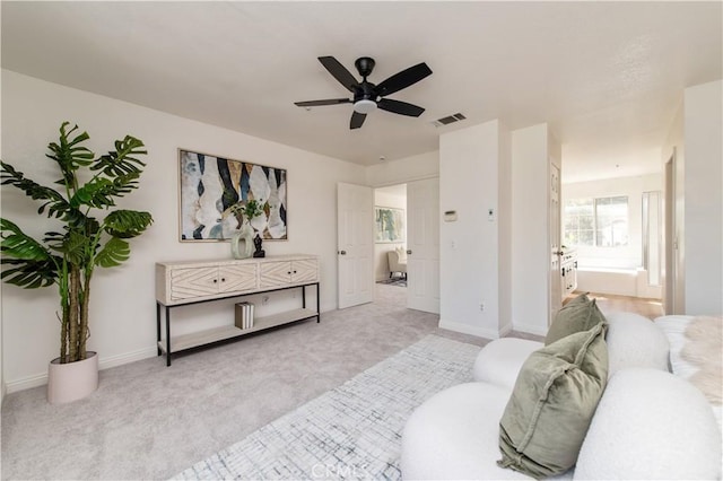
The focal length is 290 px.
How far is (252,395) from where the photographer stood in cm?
224

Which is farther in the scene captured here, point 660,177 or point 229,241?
point 660,177

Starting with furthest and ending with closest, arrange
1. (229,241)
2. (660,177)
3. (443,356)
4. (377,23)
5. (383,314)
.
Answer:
(660,177), (383,314), (229,241), (443,356), (377,23)

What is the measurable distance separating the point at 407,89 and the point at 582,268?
6.44 meters

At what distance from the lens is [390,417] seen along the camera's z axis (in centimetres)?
196

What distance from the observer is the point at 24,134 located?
2402mm

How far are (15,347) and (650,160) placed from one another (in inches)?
343

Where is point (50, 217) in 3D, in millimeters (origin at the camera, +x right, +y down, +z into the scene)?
(-2616, -195, 2463)

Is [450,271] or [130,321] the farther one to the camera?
[450,271]

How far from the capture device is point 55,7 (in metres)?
1.71

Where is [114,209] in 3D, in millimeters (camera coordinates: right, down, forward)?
(-2366, -298, 2809)

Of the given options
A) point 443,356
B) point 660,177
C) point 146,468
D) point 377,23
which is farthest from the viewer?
point 660,177

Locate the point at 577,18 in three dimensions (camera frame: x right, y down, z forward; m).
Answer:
(1.34, -1.38, 1.82)

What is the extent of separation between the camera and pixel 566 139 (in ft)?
13.5

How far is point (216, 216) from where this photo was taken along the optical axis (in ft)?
11.5

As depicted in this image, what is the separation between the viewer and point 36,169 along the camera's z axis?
2.46m

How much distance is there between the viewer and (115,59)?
2.20 metres

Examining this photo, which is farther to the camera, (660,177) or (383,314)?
(660,177)

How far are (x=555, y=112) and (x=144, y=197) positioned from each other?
4.43 metres

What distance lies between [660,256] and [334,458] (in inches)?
241

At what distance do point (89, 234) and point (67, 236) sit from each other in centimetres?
14

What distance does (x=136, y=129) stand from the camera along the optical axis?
9.61 feet

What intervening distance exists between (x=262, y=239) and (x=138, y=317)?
5.11 feet
